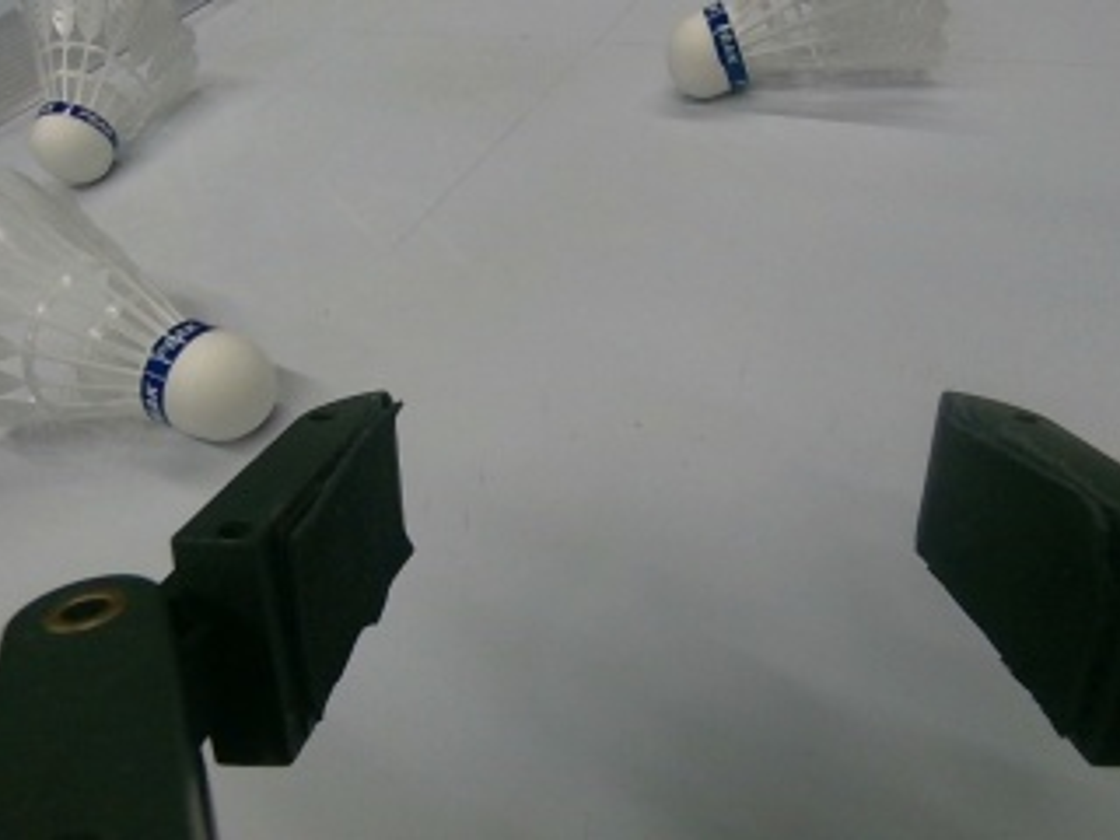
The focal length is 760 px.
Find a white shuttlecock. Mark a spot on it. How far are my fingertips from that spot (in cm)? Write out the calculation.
Where the fingertips would meet: at (661, 464), depth ≈ 11.2 cm
White shuttlecock: at (26, 334), depth ≈ 16.5 cm
Ahead = object depth − fingertip depth = 16.5 − 11.2 = 5.3 cm
Right of the fingertips ≈ -13.4 cm
Down from the fingertips ≈ -2.5 cm
Straight-line distance = √(ahead² + right² + down²) = √(5.3² + (-13.4)² + (-2.5)²) = 14.6 cm
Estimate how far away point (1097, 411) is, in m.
0.149
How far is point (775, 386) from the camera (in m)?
0.165
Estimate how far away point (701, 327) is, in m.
0.181
